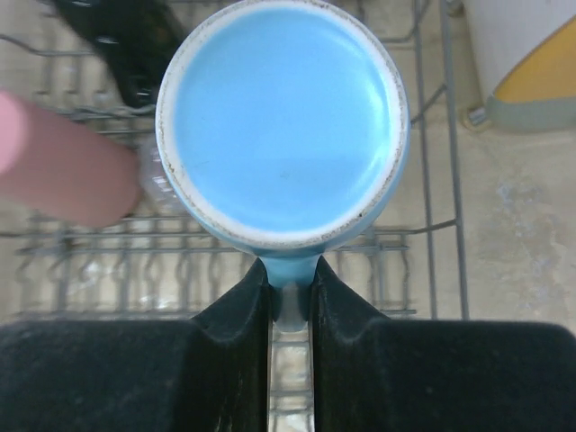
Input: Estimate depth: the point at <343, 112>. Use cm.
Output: 8.6
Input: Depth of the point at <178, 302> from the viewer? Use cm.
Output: 32.6
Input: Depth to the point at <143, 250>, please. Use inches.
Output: 12.9
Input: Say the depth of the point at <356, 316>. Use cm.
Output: 8.0
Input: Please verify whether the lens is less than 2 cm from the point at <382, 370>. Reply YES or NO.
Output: NO
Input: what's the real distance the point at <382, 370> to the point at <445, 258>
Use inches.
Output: 12.8
